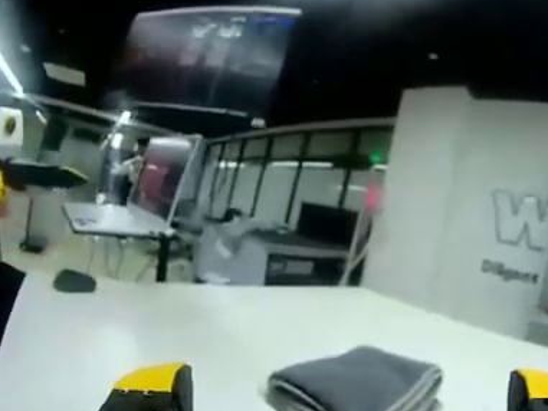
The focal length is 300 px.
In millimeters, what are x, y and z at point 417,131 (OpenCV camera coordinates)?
(1385, -765, 2714)

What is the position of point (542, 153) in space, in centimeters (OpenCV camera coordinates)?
(226.8, -53.6, 184.7)

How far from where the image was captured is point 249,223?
278.0 cm

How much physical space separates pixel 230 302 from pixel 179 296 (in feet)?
0.416

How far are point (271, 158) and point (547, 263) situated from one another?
4.707 meters

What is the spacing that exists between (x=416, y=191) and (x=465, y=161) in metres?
0.576

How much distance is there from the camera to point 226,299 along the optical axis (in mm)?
714

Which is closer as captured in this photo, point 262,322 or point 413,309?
point 262,322

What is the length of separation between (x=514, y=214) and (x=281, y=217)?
354.0 cm

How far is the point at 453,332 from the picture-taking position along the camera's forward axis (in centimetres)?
69.4

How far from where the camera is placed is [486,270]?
208.6 cm

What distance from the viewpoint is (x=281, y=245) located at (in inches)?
95.93

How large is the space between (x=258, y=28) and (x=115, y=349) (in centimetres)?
78.1

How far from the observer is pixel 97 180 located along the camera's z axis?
4.926 meters

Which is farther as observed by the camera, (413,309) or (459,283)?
(459,283)

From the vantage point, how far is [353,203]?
12.990 feet

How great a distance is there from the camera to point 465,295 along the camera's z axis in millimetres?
2185

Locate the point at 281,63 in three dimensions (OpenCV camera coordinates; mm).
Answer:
(3, -352, 703)

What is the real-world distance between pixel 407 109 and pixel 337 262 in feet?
5.734

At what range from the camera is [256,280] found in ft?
7.804

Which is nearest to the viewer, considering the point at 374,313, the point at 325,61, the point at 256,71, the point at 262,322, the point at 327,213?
the point at 262,322

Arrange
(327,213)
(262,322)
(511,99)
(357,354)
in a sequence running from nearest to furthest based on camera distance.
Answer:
(357,354)
(262,322)
(511,99)
(327,213)

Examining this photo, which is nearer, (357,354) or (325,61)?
(357,354)
